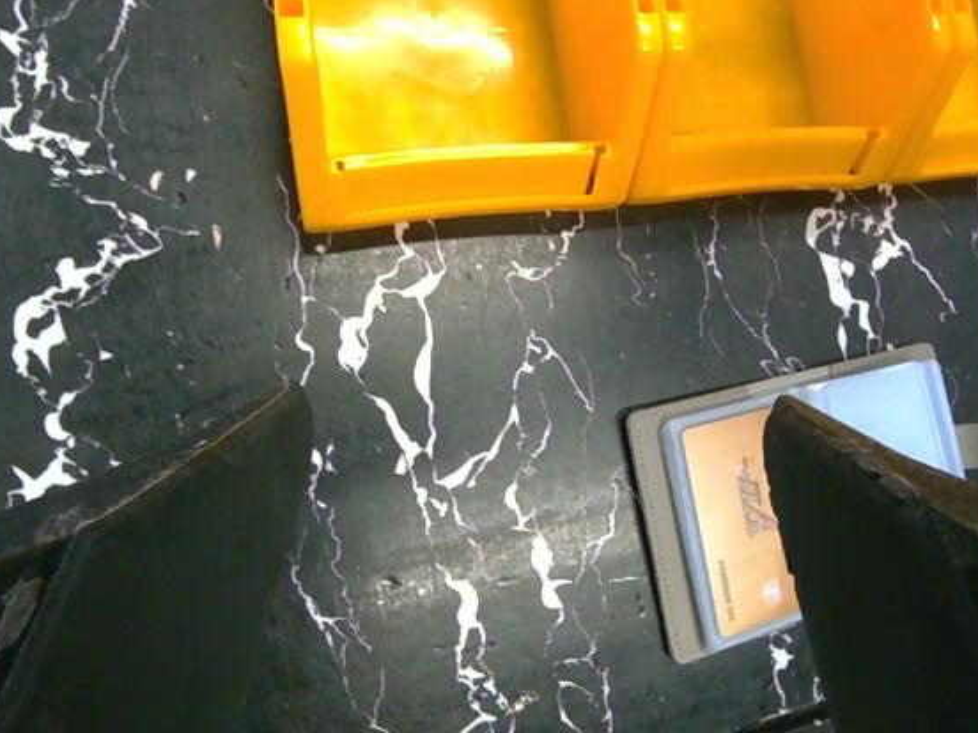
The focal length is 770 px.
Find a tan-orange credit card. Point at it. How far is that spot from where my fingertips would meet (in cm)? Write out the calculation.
Where the fingertips would meet: pixel (532, 407), depth ≈ 14.9 cm
Tan-orange credit card: pixel (753, 595), depth ≈ 31.3 cm
Ahead = object depth - fingertip depth = 31.3 - 14.9 = 16.4 cm
Right of the fingertips ≈ 8.8 cm
Down from the fingertips ≈ 9.7 cm
Total distance = sqrt(ahead^2 + right^2 + down^2) = sqrt(16.4^2 + 8.8^2 + 9.7^2) = 21.0 cm
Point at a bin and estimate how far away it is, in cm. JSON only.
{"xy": [472, 61], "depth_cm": 31.2}
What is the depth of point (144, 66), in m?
0.279
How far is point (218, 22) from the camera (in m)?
0.288
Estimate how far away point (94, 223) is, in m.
0.269
